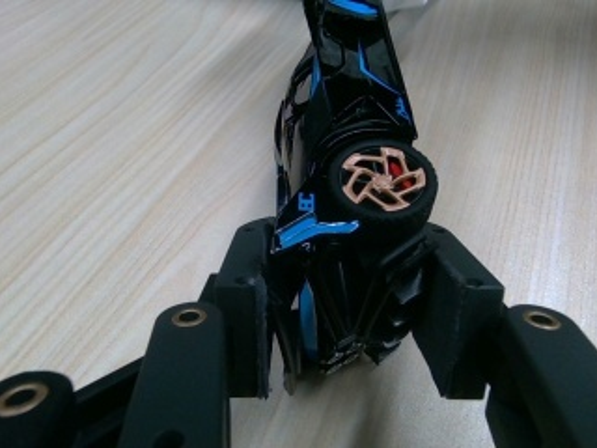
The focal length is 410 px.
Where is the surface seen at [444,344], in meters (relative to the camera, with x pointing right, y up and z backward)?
(0.028, -0.023, -0.076)

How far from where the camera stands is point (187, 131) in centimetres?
19.6

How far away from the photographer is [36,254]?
0.16 metres

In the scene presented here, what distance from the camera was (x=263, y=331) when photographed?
0.08 meters

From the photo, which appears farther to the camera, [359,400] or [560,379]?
[359,400]

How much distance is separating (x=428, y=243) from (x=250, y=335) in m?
0.04

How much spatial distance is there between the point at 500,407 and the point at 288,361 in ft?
0.14

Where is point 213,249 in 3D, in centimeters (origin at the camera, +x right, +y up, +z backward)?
(-3.2, -0.9, -15.3)

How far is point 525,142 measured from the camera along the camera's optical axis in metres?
0.17

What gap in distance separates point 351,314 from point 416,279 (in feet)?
0.05

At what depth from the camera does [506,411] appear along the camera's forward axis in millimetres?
67

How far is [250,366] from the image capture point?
77 millimetres

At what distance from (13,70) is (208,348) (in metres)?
0.27

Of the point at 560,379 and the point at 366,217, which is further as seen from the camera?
the point at 366,217

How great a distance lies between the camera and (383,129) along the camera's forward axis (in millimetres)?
88

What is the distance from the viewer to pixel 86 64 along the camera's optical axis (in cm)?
24.1

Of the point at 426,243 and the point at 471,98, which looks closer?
the point at 426,243
